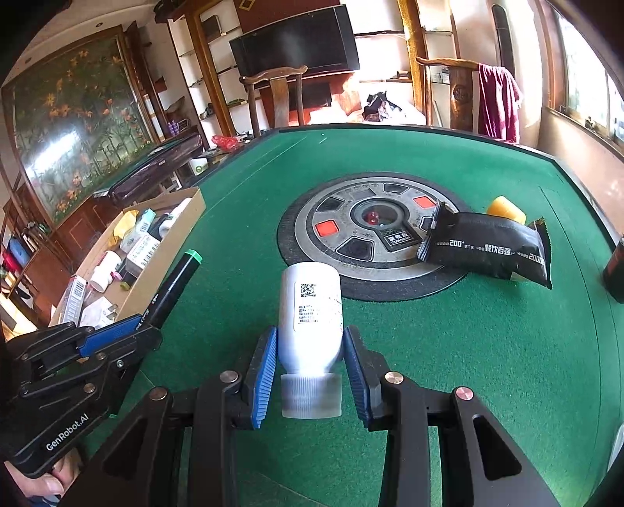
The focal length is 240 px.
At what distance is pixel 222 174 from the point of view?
47.6cm

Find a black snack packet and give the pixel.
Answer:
(487, 246)

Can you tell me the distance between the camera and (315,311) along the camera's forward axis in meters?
0.112

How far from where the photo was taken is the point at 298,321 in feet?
0.362

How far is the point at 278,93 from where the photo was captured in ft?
2.916

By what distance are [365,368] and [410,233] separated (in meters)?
0.179

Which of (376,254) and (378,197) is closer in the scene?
(376,254)

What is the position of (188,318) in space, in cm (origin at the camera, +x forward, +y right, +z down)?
(20.7, -11.6, 4.7)

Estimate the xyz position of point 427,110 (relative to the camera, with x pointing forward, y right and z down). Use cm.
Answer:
(91.0, 60.5, -80.6)

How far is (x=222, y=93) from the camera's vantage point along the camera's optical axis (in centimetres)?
215.0

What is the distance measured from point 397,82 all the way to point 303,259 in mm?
2173

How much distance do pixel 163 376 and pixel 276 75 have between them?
1.165 m

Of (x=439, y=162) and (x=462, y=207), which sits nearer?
(x=462, y=207)

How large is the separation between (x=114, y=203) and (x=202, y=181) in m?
1.302

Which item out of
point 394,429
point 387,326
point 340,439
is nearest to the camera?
point 394,429

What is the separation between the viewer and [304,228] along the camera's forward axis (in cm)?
26.4

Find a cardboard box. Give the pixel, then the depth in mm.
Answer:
(164,265), 257 mm

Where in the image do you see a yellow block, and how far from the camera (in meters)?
(504, 209), 0.170 meters

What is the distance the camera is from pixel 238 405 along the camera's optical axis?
0.068 m

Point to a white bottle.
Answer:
(311,308)

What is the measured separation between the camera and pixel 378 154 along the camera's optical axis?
383mm
